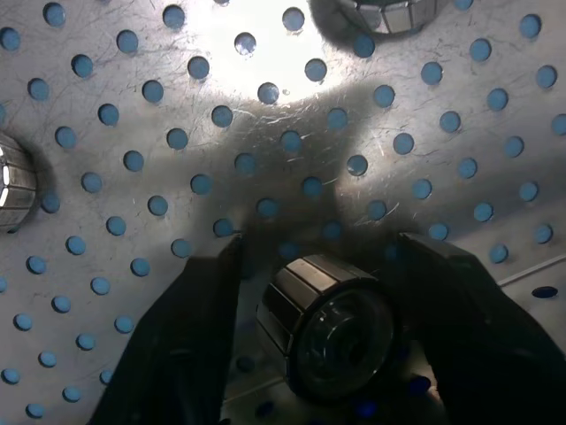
Q1. camera to the spot at pixel (x=25, y=77) distance pls
Answer in m.
A1. 0.095 meters

Q2. Please tell me the depth of the spot at pixel (x=394, y=354) as seen from the camera. Answer in m.
A2. 0.091 meters

Q3. From where this photo was taken, how far away is the spot at pixel (x=421, y=216)? Answer in m.
A3. 0.104 meters

Q4. How far back from the lens is the spot at pixel (x=9, y=308)? Answer in m.
A4. 0.110 meters

Q5. Which is farther out, the spot at pixel (x=335, y=367) or the spot at pixel (x=31, y=286)?
A5. the spot at pixel (x=31, y=286)

Q6. How far does the camera sit from the spot at pixel (x=162, y=181)? Answer in m.
A6. 0.101 meters

